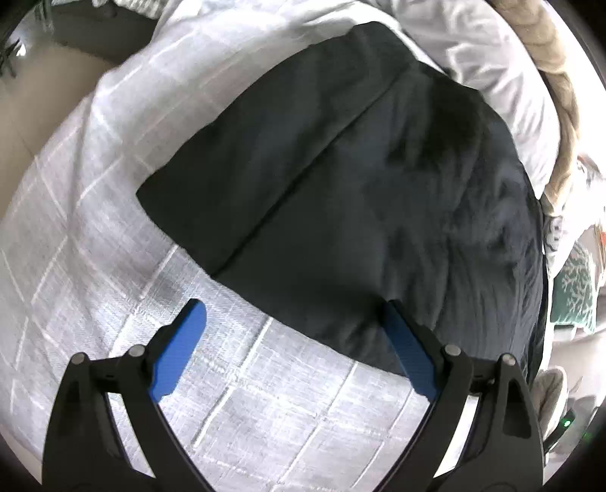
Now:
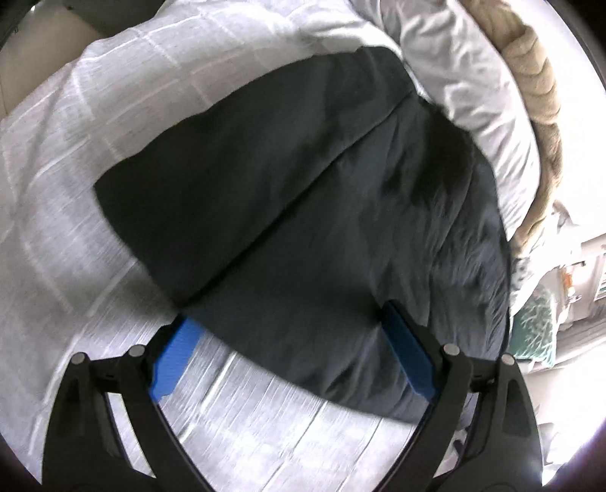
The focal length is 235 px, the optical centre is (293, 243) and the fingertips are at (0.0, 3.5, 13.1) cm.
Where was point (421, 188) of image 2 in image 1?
[428, 153]
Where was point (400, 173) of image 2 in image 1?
[405, 143]
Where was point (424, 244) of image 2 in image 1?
[437, 206]
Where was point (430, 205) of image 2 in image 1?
[439, 169]
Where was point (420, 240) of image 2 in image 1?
[433, 203]
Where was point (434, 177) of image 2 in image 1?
[440, 141]
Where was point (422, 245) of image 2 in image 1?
[436, 208]
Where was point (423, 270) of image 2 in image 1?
[439, 231]
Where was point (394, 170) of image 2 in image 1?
[398, 140]
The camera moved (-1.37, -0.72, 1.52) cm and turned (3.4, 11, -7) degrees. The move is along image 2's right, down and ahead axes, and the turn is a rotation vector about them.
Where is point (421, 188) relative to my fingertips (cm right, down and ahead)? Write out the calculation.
In image 1: (428, 153)
Lens distortion: too large to triangulate
Depth ~ 15.7 cm
Right of the camera ~ 9.8 cm
Down from the camera ~ -4.2 cm
From the fingertips = (right, down, depth) - fingertips = (9.8, -4.2, 15.7) - (0.0, 3.5, 13.1) = (9.8, -7.7, 2.6) cm
If I closed now, would that point be between the fingertips? no
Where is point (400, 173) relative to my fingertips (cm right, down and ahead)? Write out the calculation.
In image 1: (405, 143)
Lens distortion: too large to triangulate
Depth ~ 15.2 cm
Right of the camera ~ 7.8 cm
Down from the camera ~ -5.0 cm
From the fingertips = (right, down, depth) - fingertips = (7.8, -5.0, 15.2) - (0.0, 3.5, 13.1) = (7.8, -8.5, 2.1) cm
If I closed now, would that point be between the fingertips? no
